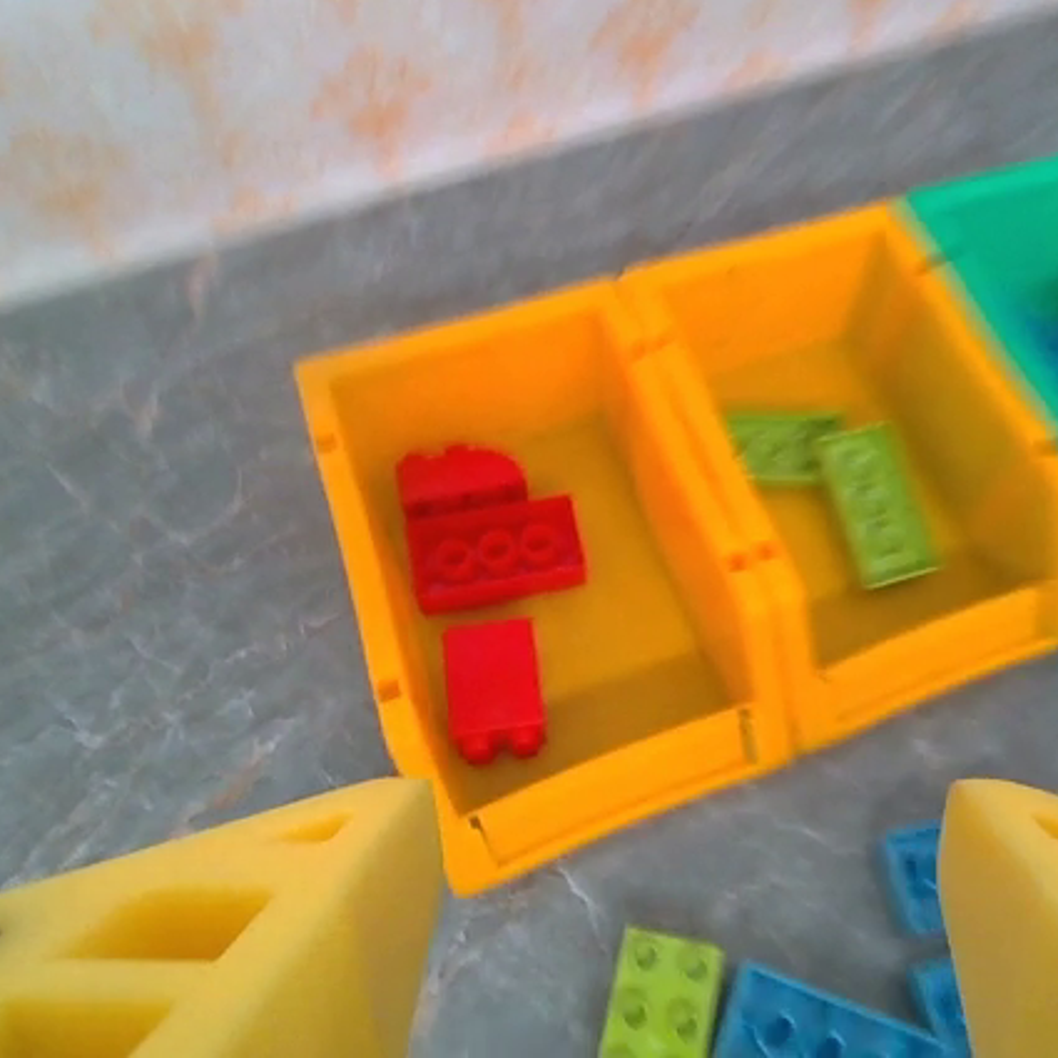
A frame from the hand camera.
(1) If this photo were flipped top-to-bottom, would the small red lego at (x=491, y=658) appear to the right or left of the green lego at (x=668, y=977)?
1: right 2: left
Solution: 2
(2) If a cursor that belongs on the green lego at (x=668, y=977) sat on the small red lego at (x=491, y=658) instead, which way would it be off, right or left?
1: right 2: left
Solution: 2
